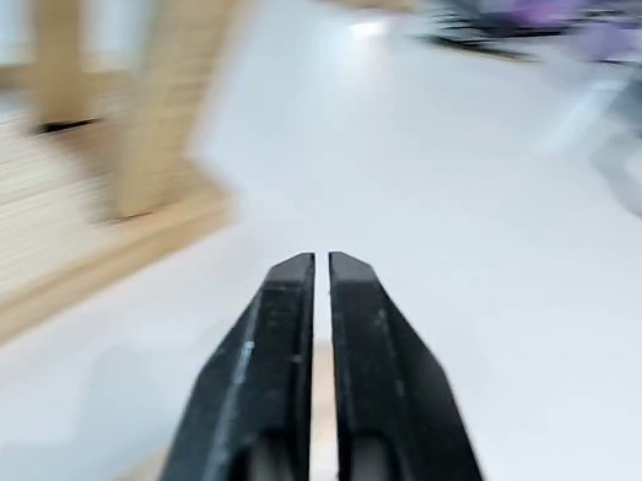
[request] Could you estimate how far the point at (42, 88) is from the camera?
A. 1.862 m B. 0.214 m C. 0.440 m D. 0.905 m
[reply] B
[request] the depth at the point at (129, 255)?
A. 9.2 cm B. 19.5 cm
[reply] B
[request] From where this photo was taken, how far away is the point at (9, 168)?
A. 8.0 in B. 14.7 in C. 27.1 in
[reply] A
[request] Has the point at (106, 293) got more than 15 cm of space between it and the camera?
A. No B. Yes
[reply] B
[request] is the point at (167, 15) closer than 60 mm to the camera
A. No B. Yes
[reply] A
